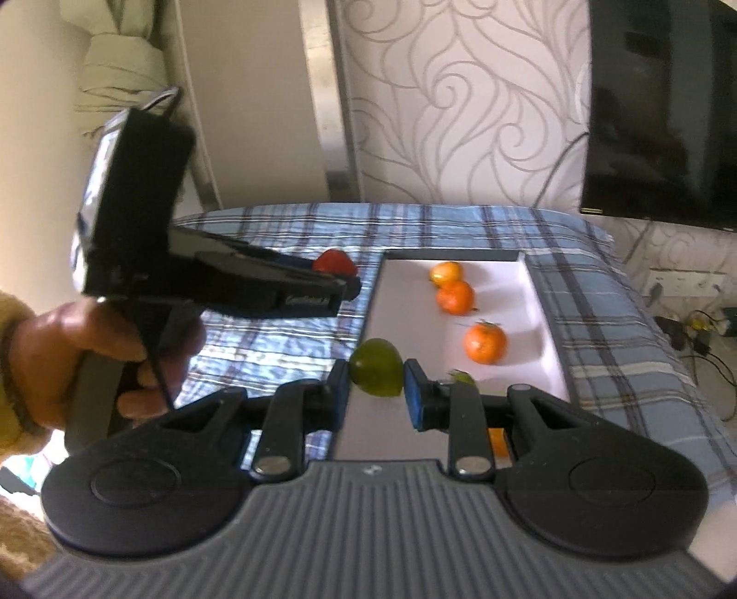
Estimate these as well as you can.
1. Compute the depth of the white tray at (520, 307) in camera coordinates. Use cm. Reply in plain English.
It's about 34.8 cm away.
2. Say the depth of the green fruit at (375, 367). Use cm. Reply in plain English.
Looks like 12.8 cm.
3. From this vantage point, how far off is point (208, 27), in cm? Reply in plain English.
48.8 cm from the camera.
4. Please tell me the depth of point (583, 335) as seen from the camera. Use cm. Reply in plain English.
30.7 cm.
5. I'd like the distance from the camera to point (298, 517). Use cm. Reply in plain English.
Its depth is about 4.3 cm.
